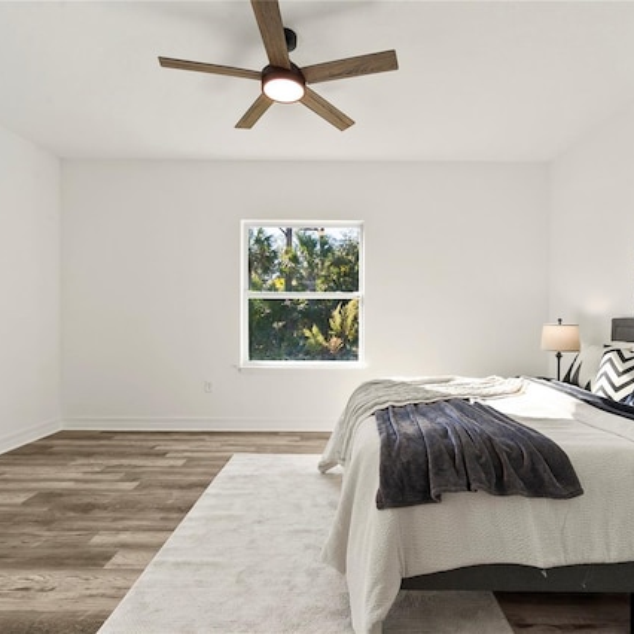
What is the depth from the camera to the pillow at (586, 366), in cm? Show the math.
Opposite edges: (595, 344), (580, 387)
True span parallel to the image plane ≈ 31.7 cm
Span in the image = √((595 − 580)² + (387 − 344)²) = 46 px
Focal length ≈ 500 px
Distance = focal length × true span / span in the image = 500 × 31.7 / 46 = 344.6 cm
